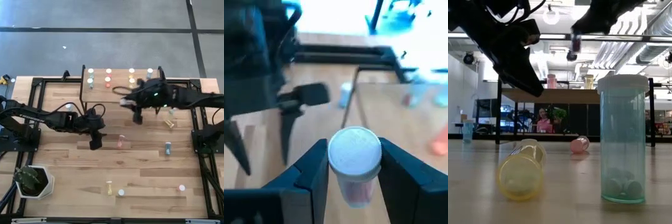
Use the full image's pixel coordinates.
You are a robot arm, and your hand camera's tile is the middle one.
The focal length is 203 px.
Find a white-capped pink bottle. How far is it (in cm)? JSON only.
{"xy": [355, 163], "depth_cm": 9.0}
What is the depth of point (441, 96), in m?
0.33
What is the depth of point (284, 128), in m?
0.28
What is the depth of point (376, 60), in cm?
63.5
